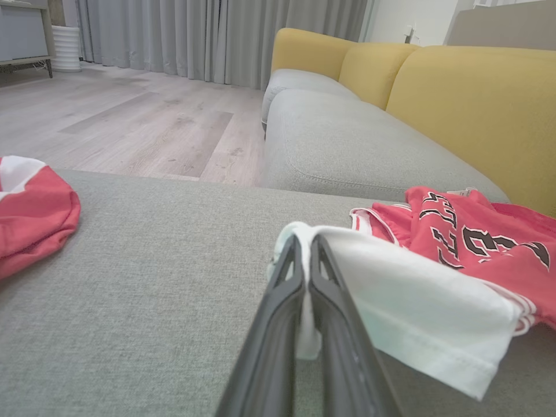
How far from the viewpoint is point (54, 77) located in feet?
7.76

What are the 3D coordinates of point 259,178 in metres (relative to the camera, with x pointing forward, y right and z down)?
(1.270, -0.077, -0.130)

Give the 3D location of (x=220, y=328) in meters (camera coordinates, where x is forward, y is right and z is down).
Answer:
(0.174, -0.035, 0.074)

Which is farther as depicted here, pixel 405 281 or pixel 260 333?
pixel 405 281

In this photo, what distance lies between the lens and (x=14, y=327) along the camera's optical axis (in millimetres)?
162

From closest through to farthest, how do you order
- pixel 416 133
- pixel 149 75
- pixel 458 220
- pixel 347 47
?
pixel 458 220
pixel 416 133
pixel 347 47
pixel 149 75

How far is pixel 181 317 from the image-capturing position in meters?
0.18

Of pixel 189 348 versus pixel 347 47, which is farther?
pixel 347 47

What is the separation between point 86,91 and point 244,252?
98.11 inches

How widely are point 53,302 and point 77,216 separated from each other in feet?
0.29

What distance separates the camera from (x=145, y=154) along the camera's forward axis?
1.33m

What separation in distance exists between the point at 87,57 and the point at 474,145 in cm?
382.3

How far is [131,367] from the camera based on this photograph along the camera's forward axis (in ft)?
0.49

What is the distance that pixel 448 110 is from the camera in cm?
96.1

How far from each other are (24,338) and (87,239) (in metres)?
0.09

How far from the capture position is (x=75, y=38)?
2.55 metres

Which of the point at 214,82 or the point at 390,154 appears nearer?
the point at 390,154

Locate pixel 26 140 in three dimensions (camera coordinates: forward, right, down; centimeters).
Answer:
(129.0, -108.0, -29.3)

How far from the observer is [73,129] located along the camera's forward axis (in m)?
1.47

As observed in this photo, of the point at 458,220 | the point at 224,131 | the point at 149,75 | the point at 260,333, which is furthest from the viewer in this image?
the point at 149,75

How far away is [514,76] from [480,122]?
0.455 feet

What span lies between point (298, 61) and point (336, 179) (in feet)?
7.63

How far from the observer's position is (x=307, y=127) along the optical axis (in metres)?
0.76
